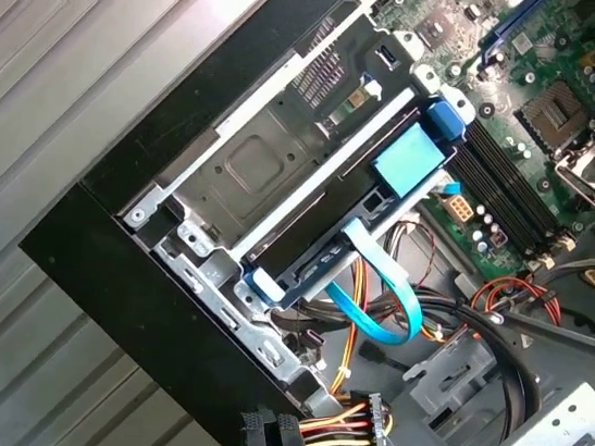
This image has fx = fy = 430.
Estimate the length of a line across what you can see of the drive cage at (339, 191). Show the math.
Real size ~ 14.1 cm
Endpoints: (215, 318), (445, 85)
Size in pixels = sqrt((445 - 215)**2 + (318 - 85)**2) = 327 px
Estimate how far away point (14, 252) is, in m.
0.343
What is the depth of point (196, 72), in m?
0.163
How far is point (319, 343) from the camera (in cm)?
27.7
